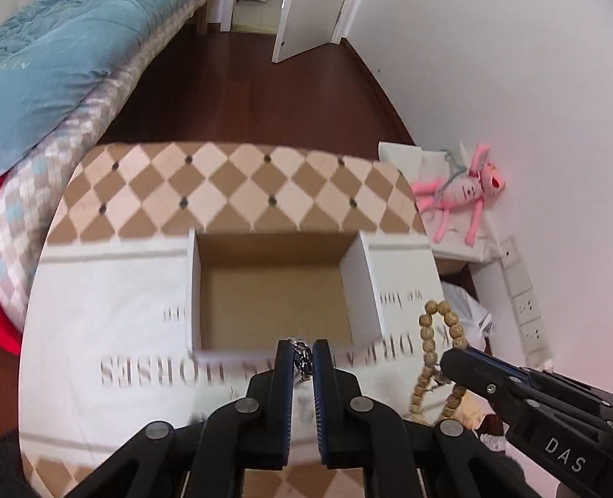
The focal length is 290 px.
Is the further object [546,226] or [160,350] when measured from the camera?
[546,226]

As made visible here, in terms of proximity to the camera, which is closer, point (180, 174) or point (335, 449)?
point (335, 449)

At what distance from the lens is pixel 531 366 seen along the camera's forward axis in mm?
620

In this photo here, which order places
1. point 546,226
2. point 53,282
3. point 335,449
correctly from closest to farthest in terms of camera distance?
point 335,449, point 53,282, point 546,226

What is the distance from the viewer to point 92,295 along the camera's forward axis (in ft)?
0.906

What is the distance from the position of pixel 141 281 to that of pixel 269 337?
6.53 inches

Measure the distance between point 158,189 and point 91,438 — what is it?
0.336m

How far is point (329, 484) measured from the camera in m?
0.237

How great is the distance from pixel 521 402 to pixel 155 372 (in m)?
0.314

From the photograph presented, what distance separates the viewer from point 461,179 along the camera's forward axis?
0.827 meters

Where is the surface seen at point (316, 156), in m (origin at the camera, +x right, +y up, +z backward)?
(0.017, 0.154, -0.470)

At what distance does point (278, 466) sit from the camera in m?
0.058

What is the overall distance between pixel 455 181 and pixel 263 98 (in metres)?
0.984

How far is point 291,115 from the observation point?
128.0 cm

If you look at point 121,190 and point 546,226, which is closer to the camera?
point 121,190

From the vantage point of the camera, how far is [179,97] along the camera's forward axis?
46.84 inches

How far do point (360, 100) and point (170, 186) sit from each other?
1.463 meters

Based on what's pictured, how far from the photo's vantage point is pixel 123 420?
22.0 centimetres

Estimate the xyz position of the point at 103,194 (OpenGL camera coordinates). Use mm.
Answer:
(-293, 85, -344)

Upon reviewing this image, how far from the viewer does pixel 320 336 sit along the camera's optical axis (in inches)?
12.62

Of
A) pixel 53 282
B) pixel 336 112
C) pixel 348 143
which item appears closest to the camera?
pixel 53 282

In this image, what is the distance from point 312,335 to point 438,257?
61.1cm

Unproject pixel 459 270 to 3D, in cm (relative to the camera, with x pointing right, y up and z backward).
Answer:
(52.5, -6.6, -90.3)
